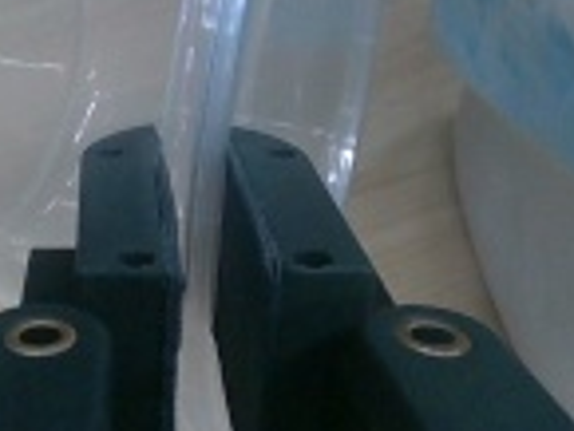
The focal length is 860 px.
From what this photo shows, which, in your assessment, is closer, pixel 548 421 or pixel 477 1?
pixel 548 421

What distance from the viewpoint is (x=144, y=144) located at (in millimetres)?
108

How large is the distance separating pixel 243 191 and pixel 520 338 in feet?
0.59

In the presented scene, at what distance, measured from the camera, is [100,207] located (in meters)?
0.09

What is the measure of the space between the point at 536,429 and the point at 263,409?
26 mm

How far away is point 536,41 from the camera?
0.18 m

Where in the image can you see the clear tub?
(61, 57)

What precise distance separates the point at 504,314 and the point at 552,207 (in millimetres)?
44

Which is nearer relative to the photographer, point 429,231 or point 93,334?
point 93,334

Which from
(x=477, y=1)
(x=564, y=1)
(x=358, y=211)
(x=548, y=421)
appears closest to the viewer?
(x=548, y=421)

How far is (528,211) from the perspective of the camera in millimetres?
245

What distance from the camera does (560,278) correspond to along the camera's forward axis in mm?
235

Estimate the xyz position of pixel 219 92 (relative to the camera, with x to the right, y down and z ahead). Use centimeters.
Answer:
(-0.8, -1.4, 10.0)

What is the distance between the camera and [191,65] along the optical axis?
100 millimetres

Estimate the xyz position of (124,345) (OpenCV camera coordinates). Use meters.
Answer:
(-0.015, 0.012, 0.080)

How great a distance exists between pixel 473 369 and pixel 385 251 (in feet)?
0.69

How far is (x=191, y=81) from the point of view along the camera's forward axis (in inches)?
3.94

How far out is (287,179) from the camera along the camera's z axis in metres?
0.10
